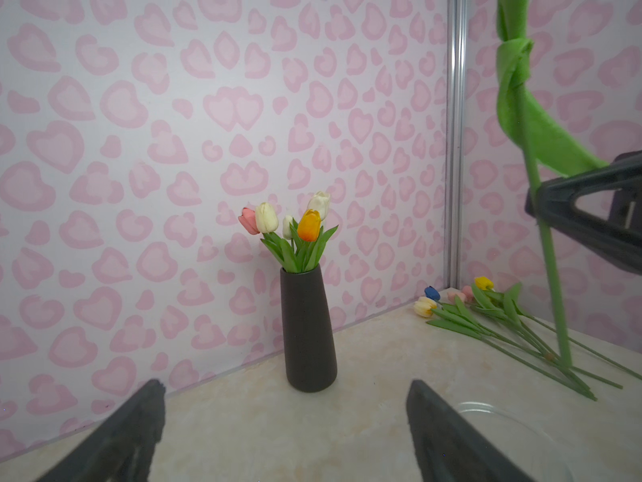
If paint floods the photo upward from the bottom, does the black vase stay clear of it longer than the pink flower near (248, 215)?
no

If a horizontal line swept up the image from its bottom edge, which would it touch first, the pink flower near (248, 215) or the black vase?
the black vase

